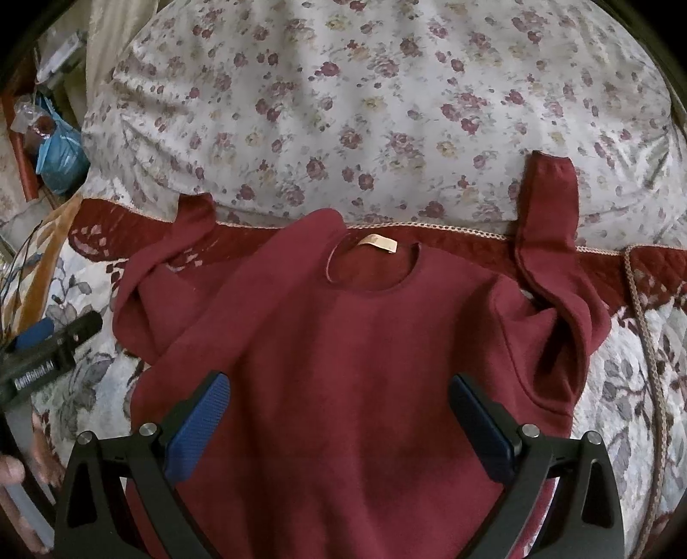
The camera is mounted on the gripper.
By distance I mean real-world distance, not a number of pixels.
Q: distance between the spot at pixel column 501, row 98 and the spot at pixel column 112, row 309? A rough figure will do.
About 61 centimetres.
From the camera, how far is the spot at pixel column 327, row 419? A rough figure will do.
About 15 centimetres.
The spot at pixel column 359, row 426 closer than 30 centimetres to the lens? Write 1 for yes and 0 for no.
1
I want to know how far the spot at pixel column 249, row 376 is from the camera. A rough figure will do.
About 17 centimetres.
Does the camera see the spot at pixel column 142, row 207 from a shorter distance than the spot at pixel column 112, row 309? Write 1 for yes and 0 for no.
0
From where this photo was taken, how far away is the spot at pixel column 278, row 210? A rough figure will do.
About 35 centimetres.
